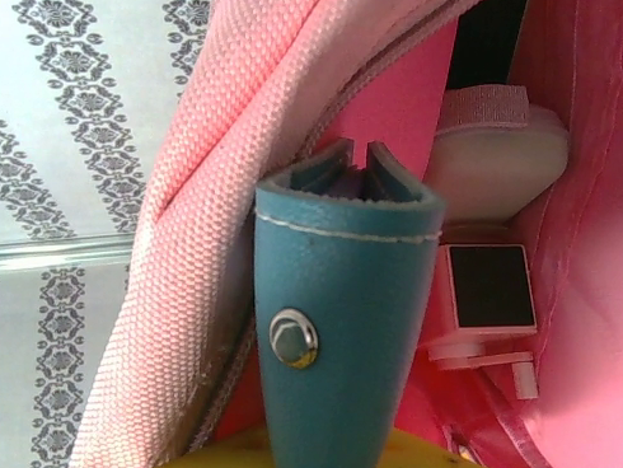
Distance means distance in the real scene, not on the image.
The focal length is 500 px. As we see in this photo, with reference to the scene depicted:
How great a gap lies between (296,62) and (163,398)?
0.054m

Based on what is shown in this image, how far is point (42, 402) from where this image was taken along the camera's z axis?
29.23 inches

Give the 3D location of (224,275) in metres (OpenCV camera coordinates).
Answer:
(-0.013, 0.006, 0.073)

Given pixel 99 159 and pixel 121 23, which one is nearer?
pixel 121 23

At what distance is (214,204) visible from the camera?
0.231 feet

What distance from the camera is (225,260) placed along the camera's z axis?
72mm

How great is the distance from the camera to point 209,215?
0.231 feet

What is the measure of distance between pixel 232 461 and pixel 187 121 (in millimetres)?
51

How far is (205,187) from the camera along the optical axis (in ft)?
0.234

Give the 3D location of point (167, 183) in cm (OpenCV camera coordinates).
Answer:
(-2.1, -0.7, 7.5)

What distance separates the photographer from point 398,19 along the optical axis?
0.264 feet

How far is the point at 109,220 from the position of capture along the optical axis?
2.634ft

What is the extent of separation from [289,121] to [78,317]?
84.2cm

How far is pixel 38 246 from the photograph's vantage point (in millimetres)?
816

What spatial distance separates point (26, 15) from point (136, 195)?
31.6cm

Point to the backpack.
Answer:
(621, 327)

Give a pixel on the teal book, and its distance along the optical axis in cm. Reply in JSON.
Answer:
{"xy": [336, 366], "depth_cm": 5.4}

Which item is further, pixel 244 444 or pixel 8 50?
pixel 8 50

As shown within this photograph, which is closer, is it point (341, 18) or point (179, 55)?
point (341, 18)
